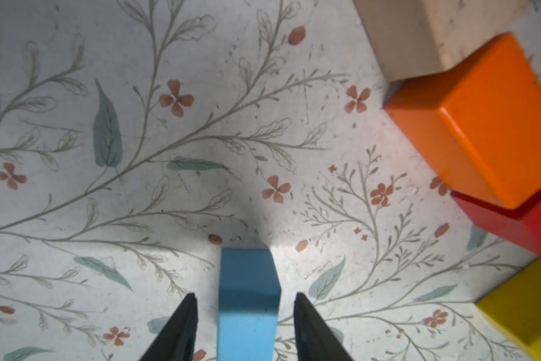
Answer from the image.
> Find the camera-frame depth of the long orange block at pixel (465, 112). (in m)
0.073 m
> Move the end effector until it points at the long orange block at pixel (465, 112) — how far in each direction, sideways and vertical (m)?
right by 0.078 m, up by 0.076 m
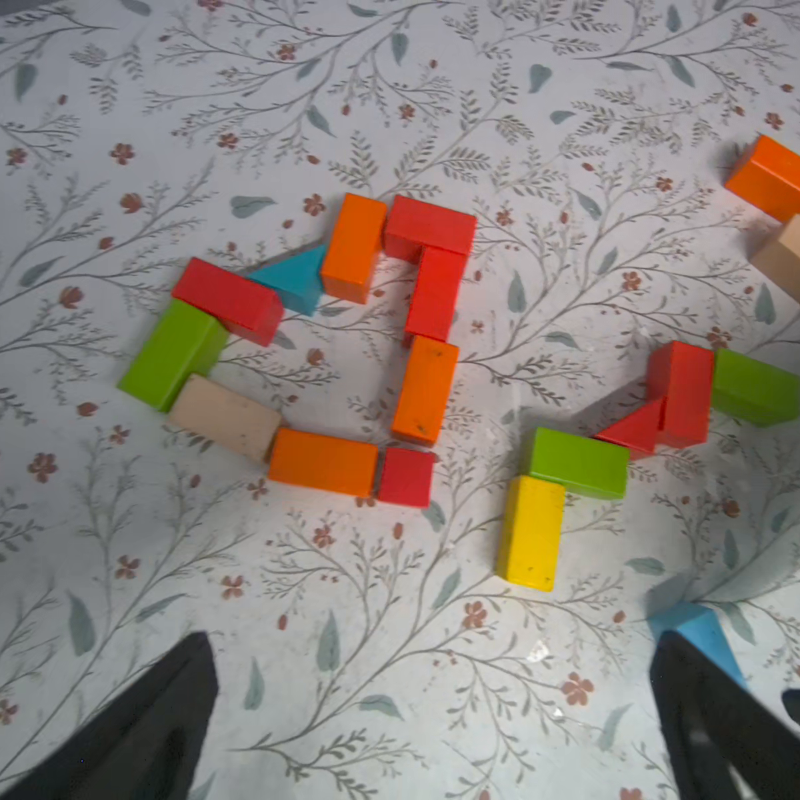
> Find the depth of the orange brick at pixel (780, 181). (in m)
0.339 m
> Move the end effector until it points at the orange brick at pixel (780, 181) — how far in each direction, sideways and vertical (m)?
right by 0.265 m, up by 0.072 m
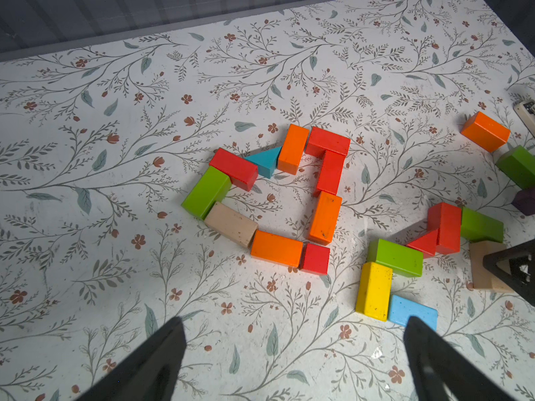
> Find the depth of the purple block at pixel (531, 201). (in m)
0.338 m
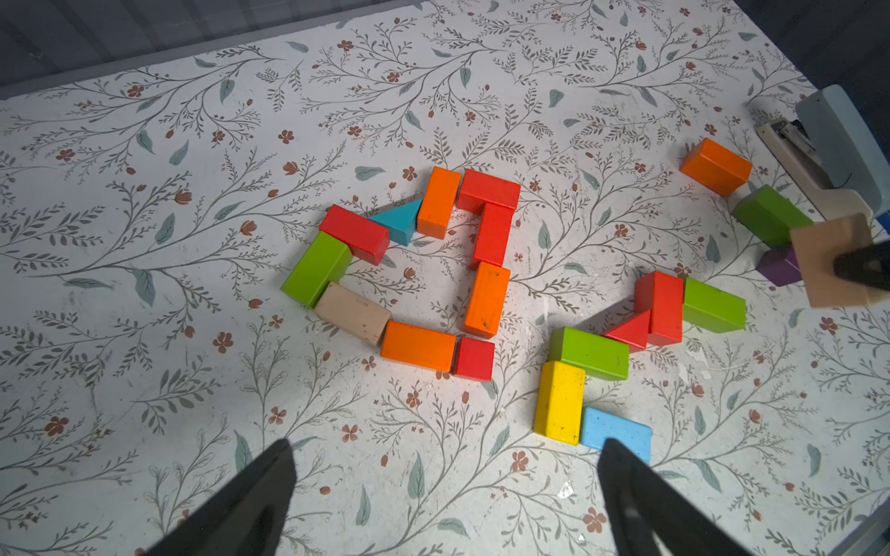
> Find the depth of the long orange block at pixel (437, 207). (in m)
0.303 m
